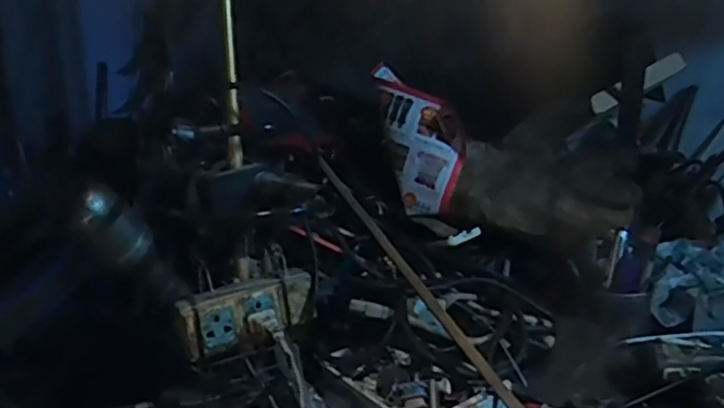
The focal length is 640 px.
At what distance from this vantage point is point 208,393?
0.635 metres

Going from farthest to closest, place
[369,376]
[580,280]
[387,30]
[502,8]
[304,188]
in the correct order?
[387,30]
[502,8]
[580,280]
[369,376]
[304,188]

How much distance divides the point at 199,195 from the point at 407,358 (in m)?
0.271

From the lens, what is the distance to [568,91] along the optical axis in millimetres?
777

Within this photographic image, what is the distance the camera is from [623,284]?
27.78 inches

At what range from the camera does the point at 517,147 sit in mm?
847

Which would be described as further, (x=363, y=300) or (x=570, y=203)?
(x=570, y=203)

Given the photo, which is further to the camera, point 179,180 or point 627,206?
point 627,206

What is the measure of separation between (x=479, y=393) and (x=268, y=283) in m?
0.225

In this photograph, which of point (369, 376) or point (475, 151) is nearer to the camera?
point (369, 376)

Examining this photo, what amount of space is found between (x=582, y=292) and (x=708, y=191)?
280 millimetres

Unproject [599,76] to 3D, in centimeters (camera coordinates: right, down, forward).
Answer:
(28.7, -15.4, 77.6)

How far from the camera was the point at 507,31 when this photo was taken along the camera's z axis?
98.4 cm

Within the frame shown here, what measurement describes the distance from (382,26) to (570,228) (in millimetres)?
662

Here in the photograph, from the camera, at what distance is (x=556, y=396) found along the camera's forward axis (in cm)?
61.1

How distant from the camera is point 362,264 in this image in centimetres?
71.1

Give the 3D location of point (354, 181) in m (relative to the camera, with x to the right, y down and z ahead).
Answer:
(-0.010, -0.030, 0.848)

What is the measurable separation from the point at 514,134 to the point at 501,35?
24.8 cm

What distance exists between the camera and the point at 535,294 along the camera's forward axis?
747 mm

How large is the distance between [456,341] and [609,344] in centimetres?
20.0

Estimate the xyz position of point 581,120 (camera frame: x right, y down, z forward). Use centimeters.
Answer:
(27.5, -10.4, 80.1)

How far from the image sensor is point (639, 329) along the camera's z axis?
2.286ft

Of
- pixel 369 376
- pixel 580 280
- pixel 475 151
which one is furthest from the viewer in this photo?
pixel 475 151
